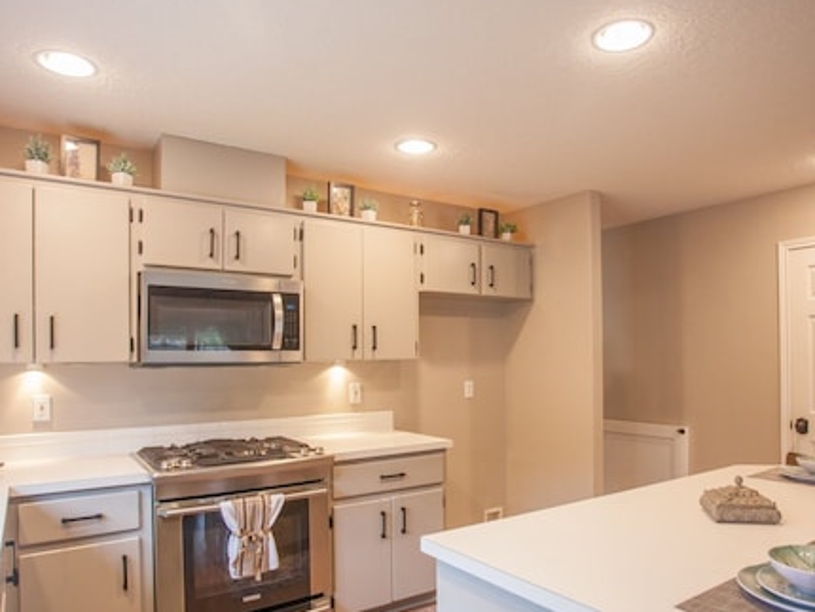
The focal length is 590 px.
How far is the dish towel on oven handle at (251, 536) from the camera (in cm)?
250.8
